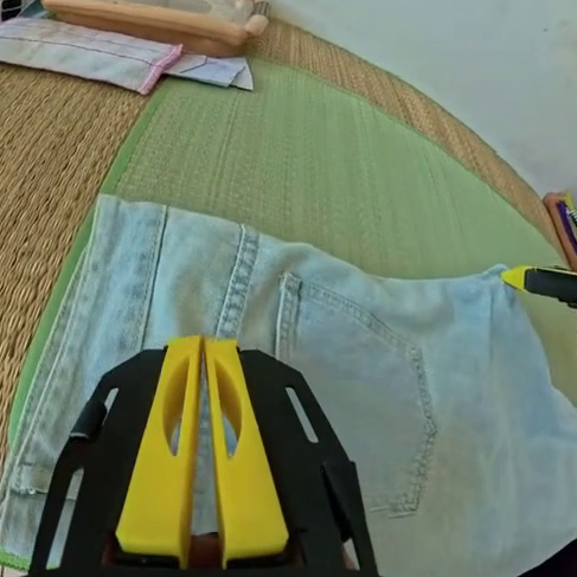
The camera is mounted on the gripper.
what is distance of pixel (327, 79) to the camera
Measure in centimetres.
Roughly 60.0 centimetres.
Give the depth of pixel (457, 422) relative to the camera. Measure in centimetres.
31.2 centimetres, roughly.
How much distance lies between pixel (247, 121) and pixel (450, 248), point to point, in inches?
About 13.5 inches, straight-line.
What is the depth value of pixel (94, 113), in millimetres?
The depth is 322 millimetres.
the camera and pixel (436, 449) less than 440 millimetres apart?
Yes.
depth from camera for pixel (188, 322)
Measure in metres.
About 0.224 metres from the camera.
